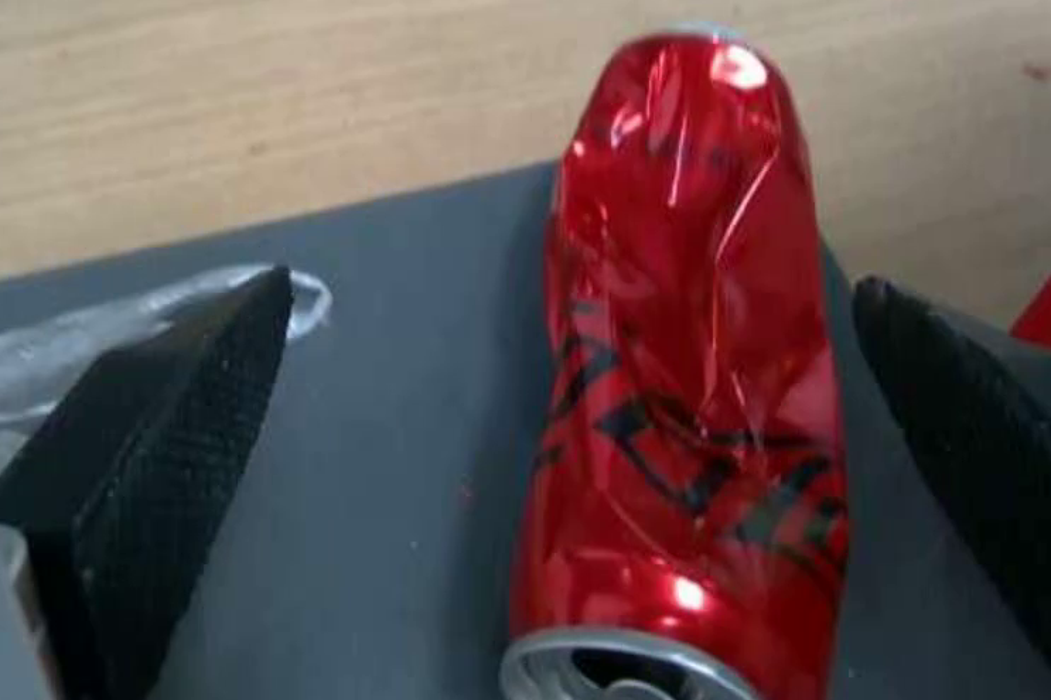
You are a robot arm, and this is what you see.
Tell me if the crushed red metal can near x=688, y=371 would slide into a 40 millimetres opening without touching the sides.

no

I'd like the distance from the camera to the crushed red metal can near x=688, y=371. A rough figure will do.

roughly 15 centimetres

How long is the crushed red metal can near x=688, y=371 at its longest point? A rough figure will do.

roughly 12 centimetres

